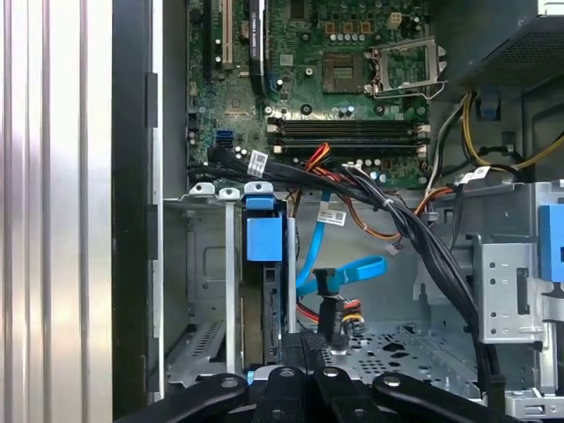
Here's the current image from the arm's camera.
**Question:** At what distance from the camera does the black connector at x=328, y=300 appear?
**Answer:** 18.9 centimeters.

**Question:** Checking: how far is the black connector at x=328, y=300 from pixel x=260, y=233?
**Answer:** 5.7 centimeters.

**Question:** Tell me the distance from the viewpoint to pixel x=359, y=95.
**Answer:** 35.7 centimeters.

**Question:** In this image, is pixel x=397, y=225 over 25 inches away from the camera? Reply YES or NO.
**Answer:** NO.

